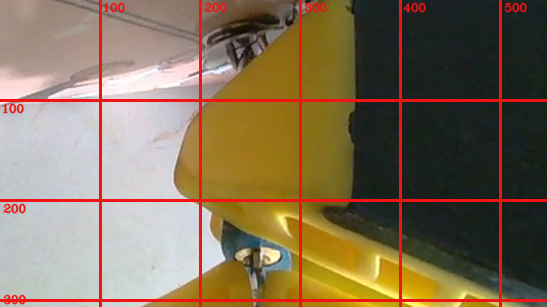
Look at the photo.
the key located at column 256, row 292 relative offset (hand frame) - Left: 0.1 cm, up: 1.1 cm, back: 1.0 cm.
